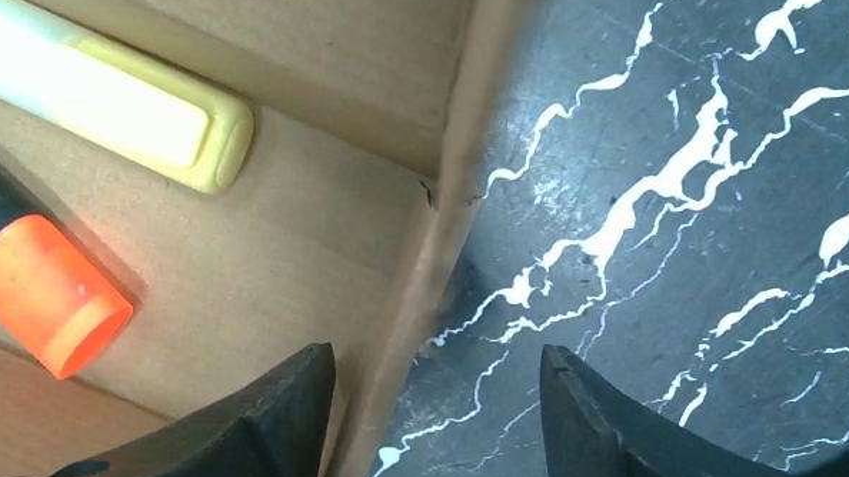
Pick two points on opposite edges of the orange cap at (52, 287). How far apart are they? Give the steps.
True size: about 2.5 cm
Edges: (8, 332), (83, 257)
Apparent size = sqrt((83 - 8)^2 + (332 - 257)^2) = 106 px
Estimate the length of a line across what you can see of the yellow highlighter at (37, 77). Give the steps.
True size: about 2.4 cm
Edges: (23, 109), (64, 20)
Apparent size = sqrt((64 - 23)^2 + (109 - 20)^2) = 98 px
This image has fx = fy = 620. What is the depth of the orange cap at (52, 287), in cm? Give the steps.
Depth = focal length * true size / apparent size = 620 * 2.5 / 106 = 14.6 cm
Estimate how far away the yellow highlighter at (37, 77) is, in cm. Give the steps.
Depth = focal length * true size / apparent size = 620 * 2.4 / 98 = 15.2 cm
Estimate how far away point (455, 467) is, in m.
0.208
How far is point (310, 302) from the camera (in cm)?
17.9
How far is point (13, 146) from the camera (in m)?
0.160
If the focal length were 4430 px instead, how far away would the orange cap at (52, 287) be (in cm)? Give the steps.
Depth = focal length * true size / apparent size = 4430 * 2.5 / 106 = 104.5 cm
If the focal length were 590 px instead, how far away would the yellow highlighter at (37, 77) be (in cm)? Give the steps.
Depth = focal length * true size / apparent size = 590 * 2.4 / 98 = 14.4 cm
